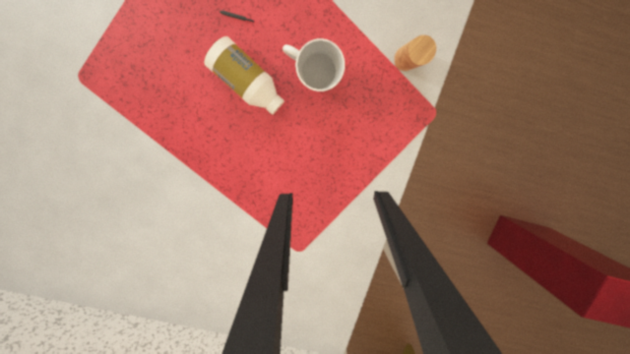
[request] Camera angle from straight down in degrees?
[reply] 15 degrees
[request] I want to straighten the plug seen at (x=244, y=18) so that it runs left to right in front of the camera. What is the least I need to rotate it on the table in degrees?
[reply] 14 degrees
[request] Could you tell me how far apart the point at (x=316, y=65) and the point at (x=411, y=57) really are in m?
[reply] 0.152 meters
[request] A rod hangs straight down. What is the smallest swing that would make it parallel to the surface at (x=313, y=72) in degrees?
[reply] 90 degrees
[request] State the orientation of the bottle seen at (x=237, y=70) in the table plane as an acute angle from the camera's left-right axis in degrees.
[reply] 43 degrees
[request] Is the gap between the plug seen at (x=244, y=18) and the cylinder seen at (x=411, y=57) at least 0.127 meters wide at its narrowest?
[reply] yep
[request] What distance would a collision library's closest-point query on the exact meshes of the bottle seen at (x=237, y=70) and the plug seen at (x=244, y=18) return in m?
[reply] 0.038 meters
